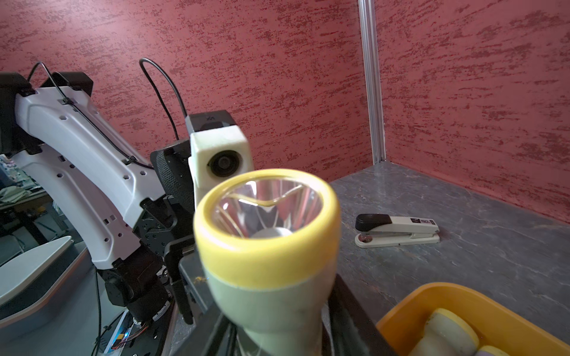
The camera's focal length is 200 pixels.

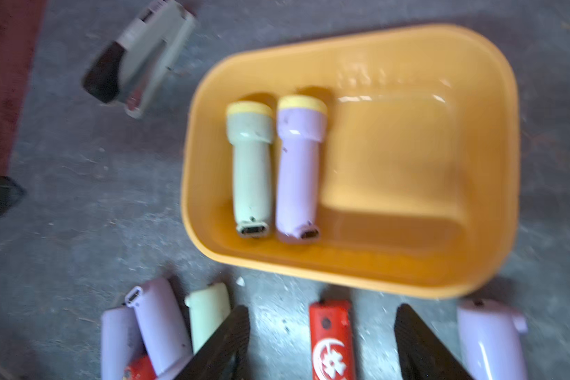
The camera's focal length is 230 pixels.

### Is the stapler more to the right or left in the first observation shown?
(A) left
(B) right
B

